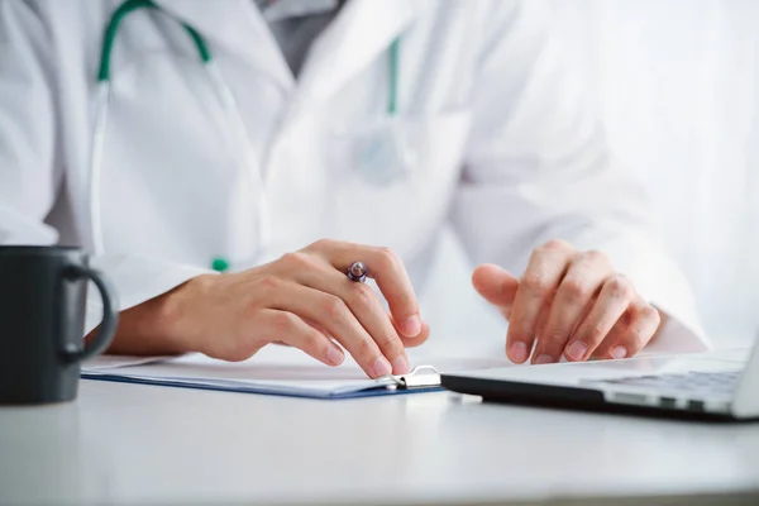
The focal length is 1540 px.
Question: camera to the metal clipboard clip distance pls
(Unit: centimetres)
Answer: 102.9 centimeters.

Question: I want to know how far the clipboard at column 273, row 386 is from the metal clipboard clip at column 415, row 378. (Unit: centimetres)
Answer: 9.6 centimeters.

